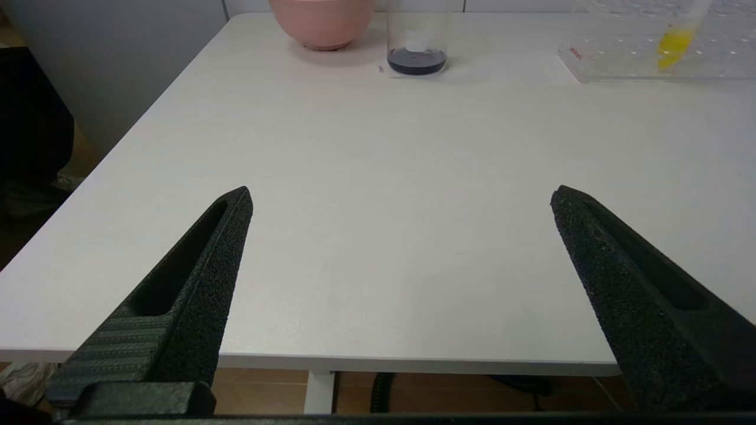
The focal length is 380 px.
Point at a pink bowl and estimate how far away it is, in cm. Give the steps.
Position in the image: (323, 22)
Opposite edges: (280, 25), (368, 25)
Size in pixels = 368 - 280 = 88 px
True size ~ 11.3 cm
Depth = focal length * true size / size in pixels = 380 * 11.3 / 88 = 48.8 cm
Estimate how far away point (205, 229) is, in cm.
9.9
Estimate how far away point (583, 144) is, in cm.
35.4
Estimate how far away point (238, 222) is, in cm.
10.9
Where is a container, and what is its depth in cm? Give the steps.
Position in the image: (418, 25)
Opposite edges: (387, 37), (449, 37)
Size in pixels = 449 - 387 = 62 px
True size ~ 7.4 cm
Depth = focal length * true size / size in pixels = 380 * 7.4 / 62 = 45.4 cm
